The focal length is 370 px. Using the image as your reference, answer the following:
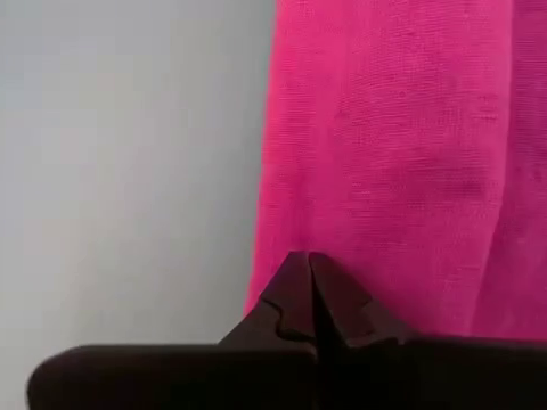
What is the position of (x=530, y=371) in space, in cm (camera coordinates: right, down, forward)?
(2.4, 1.6, 3.5)

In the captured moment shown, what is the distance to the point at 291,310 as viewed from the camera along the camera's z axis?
0.230 feet

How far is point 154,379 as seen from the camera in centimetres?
3.5

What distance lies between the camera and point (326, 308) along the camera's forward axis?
73 mm

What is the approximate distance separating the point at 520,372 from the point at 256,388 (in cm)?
2.5

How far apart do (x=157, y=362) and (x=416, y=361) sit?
0.028 metres

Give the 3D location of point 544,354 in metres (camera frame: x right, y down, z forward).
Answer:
(0.026, 0.014, 0.035)

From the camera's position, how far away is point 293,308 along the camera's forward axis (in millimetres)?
71

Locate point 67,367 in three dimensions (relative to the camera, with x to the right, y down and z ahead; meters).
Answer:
(-0.020, 0.016, 0.035)

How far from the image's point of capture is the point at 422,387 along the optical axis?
40 millimetres

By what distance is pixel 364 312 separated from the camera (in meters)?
0.069

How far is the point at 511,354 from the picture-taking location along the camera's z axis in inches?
1.40

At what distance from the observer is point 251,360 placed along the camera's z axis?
0.116ft

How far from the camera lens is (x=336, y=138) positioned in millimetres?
121
